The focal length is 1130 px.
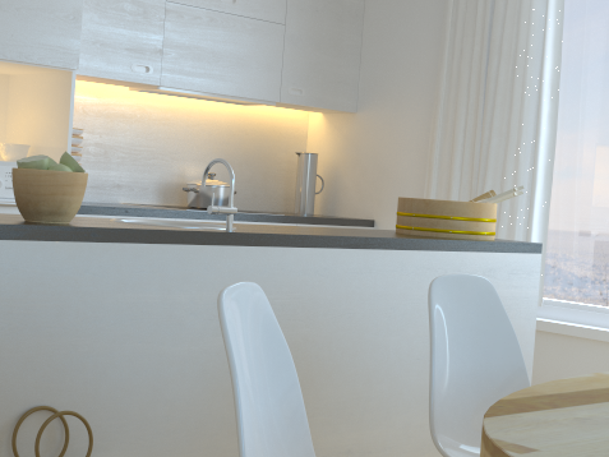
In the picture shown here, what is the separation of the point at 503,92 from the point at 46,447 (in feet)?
11.3

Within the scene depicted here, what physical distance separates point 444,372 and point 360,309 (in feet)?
2.97

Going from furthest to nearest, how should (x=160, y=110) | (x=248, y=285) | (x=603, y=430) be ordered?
(x=160, y=110)
(x=248, y=285)
(x=603, y=430)

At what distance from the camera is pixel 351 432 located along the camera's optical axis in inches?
146

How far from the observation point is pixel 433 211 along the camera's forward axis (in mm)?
4211

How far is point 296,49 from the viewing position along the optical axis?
6134 mm

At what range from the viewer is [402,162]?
245 inches

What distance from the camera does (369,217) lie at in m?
6.40

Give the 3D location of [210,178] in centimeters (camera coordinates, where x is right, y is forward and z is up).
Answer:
(-51, 605, 27)

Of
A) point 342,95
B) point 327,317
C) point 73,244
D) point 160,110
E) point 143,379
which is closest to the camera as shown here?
point 73,244

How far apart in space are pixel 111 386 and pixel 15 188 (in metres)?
0.59

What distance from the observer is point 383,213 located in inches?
249

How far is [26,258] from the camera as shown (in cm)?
281

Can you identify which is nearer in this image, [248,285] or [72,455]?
[248,285]

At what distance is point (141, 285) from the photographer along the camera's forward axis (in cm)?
307

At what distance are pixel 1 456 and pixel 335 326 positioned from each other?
120 centimetres

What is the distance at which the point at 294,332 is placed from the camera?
11.4ft

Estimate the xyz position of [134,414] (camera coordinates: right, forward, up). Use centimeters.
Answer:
(-47, 309, -51)

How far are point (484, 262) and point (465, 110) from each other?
1884 millimetres

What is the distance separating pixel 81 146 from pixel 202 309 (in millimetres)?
2672

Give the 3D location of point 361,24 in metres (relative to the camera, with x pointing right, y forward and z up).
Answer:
(0.32, 6.47, 1.16)

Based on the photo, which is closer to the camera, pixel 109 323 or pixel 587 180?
pixel 109 323

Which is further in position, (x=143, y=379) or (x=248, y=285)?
(x=143, y=379)
